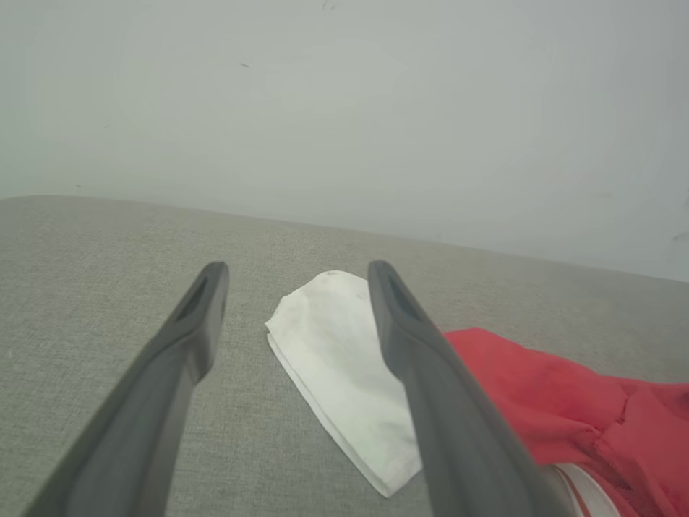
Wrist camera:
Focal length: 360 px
Q: Which object, the point at 313,200 or the point at 430,395, has more distance to the camera? Answer in JSON.
A: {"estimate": "point at 313,200"}
Q: Check whether the distance from the camera to the point at 476,79 is below 23 centimeters. Answer in JSON.
A: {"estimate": false}
Q: What's the camera's distance to the point at 335,186 (cm)? Round it. Answer in JSON.
A: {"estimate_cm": 59}
